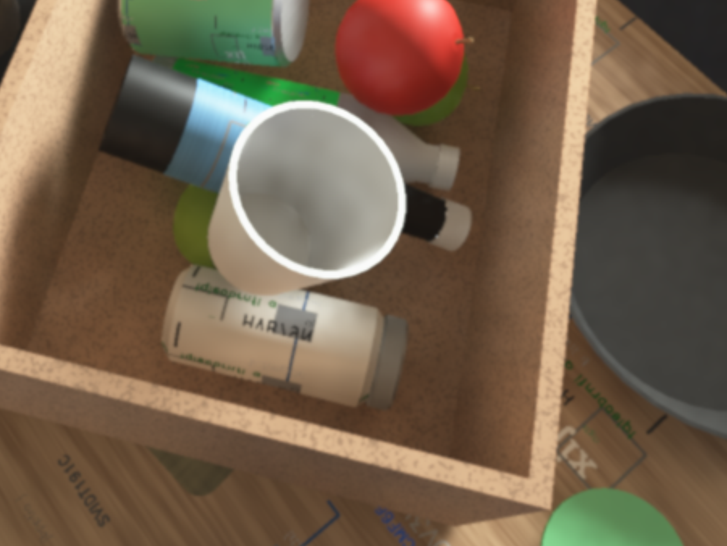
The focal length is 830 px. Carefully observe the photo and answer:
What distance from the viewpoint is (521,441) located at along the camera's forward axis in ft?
1.326

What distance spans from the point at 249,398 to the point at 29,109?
0.229 meters

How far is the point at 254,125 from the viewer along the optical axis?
0.386 metres

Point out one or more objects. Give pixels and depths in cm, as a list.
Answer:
- can (214, 2): 48.7 cm

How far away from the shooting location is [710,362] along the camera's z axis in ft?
1.941

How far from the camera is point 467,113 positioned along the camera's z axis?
63.1 cm

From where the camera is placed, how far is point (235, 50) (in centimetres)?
50.6

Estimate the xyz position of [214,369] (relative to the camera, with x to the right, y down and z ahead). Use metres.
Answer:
(-0.092, 0.059, 0.508)

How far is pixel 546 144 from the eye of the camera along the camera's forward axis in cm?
47.1

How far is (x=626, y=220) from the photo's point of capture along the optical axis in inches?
24.33

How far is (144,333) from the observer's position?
54.3 centimetres

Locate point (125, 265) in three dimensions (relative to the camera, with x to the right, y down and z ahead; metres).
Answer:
(-0.163, -0.004, 0.556)
